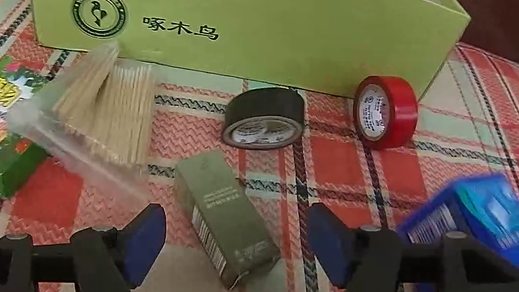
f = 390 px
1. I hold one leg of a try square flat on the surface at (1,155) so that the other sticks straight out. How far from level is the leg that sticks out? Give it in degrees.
88
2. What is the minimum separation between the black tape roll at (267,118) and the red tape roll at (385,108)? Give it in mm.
51
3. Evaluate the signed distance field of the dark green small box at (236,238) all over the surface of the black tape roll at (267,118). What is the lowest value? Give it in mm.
27
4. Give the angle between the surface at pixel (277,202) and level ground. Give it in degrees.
0
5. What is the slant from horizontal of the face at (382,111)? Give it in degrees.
87
